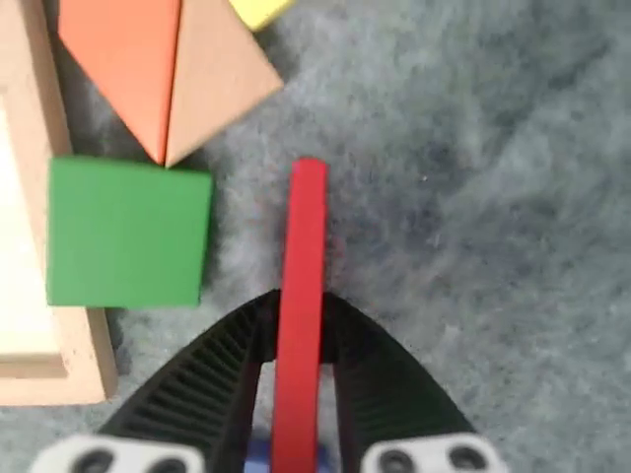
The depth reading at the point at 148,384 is 3.4 inches.
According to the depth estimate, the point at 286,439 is 3.6 inches from the camera.
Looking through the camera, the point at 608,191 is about 4.2 inches away.
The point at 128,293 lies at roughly 4.3 inches from the camera.
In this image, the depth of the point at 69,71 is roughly 4.3 inches.
